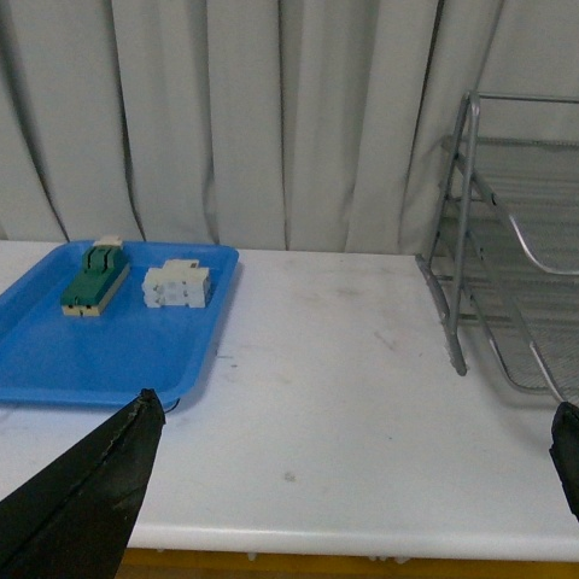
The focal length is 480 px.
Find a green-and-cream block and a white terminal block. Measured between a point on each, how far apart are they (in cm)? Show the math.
Green-and-cream block: pixel (95, 278), depth: about 60.5 cm
White terminal block: pixel (176, 286), depth: about 59.5 cm
Offset in the image plane: about 10.6 cm
Depth offset = 60.5 - 59.5 = 1.0 cm
Distance = sqrt(offset in the image plane^2 + depth offset^2) = sqrt(10.6^2 + 1.0^2) = 10.6 cm
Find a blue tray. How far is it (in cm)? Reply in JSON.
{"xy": [30, 350], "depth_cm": 52.8}
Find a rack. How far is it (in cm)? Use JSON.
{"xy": [460, 241], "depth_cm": 52.5}
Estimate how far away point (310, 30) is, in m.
0.57
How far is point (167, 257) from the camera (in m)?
0.70
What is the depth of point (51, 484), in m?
0.07
